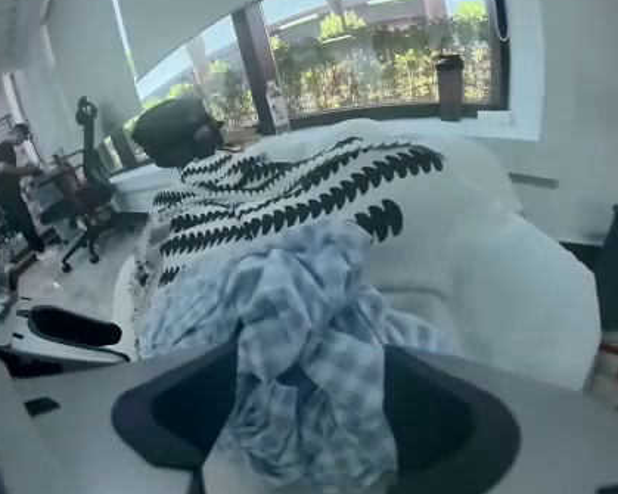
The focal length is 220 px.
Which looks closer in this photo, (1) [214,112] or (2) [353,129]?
(2) [353,129]

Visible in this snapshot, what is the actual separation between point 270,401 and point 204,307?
130 mm

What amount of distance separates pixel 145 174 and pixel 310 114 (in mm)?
995

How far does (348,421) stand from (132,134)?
118.5cm

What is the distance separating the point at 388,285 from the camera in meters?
0.213

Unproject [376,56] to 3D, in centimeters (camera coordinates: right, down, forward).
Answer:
(25.2, -69.6, 64.6)

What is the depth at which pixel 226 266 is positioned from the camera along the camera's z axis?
0.759 ft

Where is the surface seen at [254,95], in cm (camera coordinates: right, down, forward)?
(-22.4, -62.3, 79.1)

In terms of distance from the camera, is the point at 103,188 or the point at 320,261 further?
the point at 103,188

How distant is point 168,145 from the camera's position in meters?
0.809

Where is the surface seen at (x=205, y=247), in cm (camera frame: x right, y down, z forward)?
(-17.4, 0.1, 35.7)

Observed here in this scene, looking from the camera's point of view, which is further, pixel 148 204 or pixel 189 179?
pixel 148 204

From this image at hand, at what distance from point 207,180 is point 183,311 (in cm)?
37.1

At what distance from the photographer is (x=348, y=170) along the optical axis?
291 mm

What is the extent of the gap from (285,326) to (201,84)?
1319 millimetres

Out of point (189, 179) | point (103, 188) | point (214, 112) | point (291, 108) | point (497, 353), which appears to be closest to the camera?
point (497, 353)

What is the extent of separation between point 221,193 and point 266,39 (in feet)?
2.460

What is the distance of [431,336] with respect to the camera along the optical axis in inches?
6.38

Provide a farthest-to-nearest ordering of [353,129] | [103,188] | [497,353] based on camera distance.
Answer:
[103,188] > [353,129] > [497,353]

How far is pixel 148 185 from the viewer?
1.134 meters

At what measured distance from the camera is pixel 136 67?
0.846 metres

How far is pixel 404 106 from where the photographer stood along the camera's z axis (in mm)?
659

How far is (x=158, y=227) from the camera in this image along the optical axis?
0.384 meters
